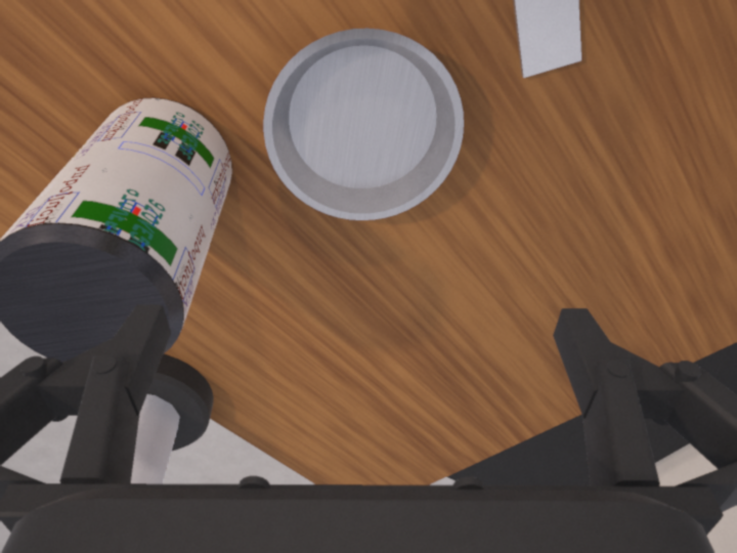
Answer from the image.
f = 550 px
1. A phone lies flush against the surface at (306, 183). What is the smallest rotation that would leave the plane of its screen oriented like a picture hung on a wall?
Approximately 24 deg
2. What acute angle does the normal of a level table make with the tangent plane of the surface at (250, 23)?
Approximately 90 deg
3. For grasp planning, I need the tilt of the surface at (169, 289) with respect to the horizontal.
Approximately 46 deg
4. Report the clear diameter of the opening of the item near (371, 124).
Approximately 3.4 in
